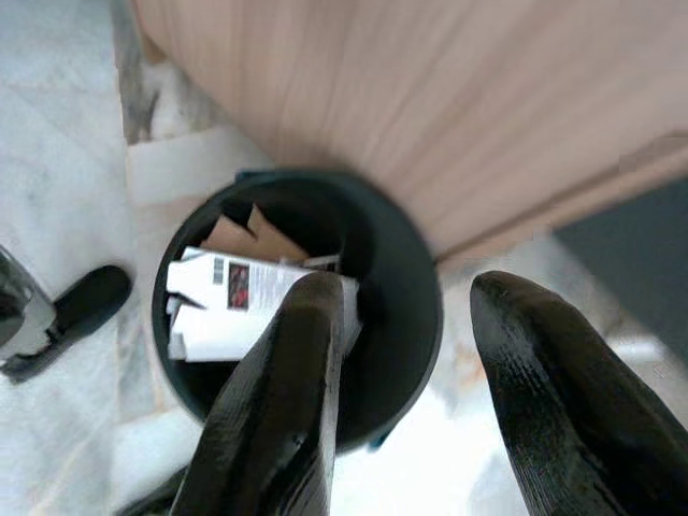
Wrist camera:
Give the depth of the wooden cabinet located at <431, 97> relative to the camera. Answer in cm. No need to be exact.
about 34 cm
Give me the range from the camera to the white carton located at <231, 305>. Answer in cm. No need to be exact.
about 46 cm
how far the wooden cabinet located at <431, 97> from the white carton located at <231, 305>
Answer in cm. No need to be exact.
about 28 cm
Camera distance of the spot at <347, 54>, in cm? No need to be exact.
about 38 cm
